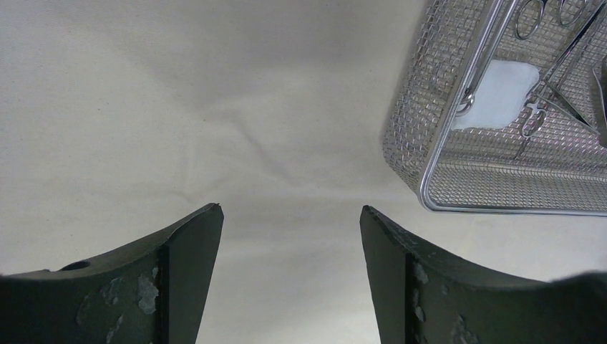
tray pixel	column 501, row 209
